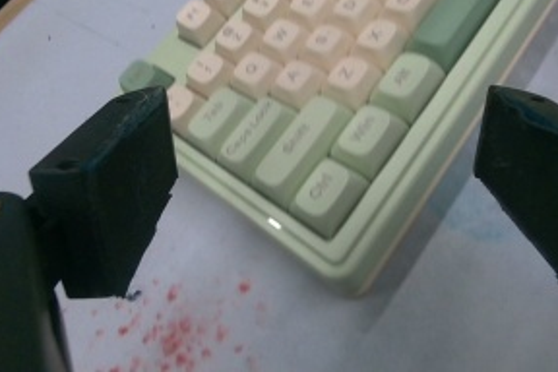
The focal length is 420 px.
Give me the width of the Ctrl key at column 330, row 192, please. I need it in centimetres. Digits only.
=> 1.6
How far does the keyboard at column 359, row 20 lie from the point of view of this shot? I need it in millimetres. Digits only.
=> 163
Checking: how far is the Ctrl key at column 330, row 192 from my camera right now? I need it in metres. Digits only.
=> 0.130
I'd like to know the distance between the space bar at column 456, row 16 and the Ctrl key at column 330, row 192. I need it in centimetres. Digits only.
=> 7.7
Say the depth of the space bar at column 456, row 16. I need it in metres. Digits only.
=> 0.147
